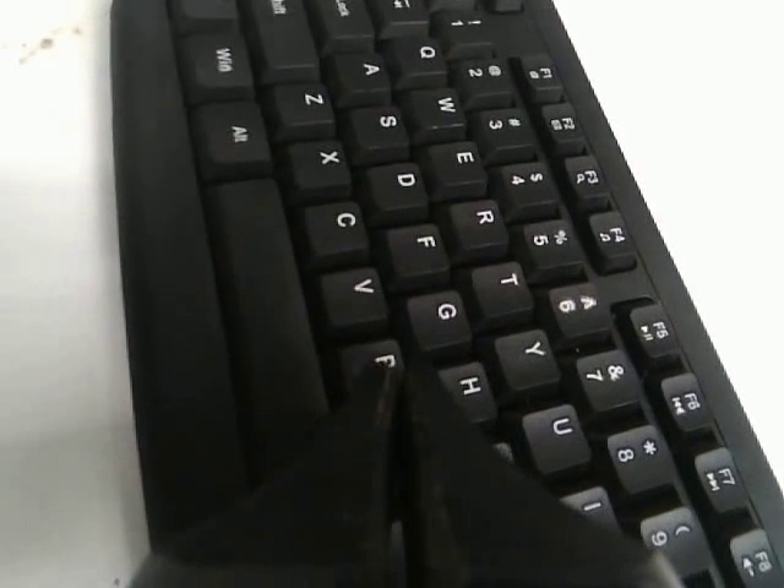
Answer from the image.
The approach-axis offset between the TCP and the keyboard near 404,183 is 2 inches.
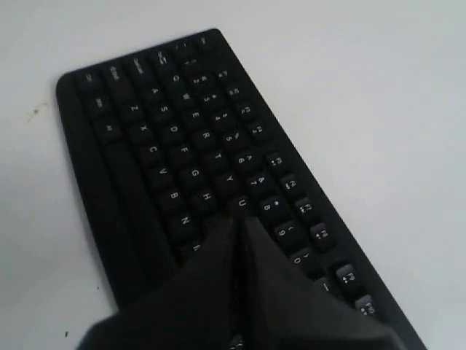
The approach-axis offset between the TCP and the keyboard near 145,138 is 6 inches.
